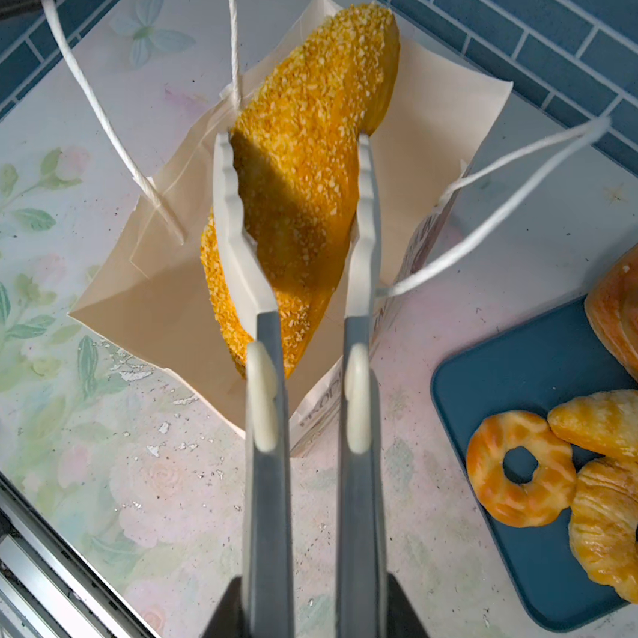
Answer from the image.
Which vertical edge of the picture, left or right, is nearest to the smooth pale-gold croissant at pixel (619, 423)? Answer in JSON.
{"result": "right"}
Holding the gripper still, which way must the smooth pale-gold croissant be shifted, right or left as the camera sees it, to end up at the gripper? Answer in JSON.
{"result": "left"}
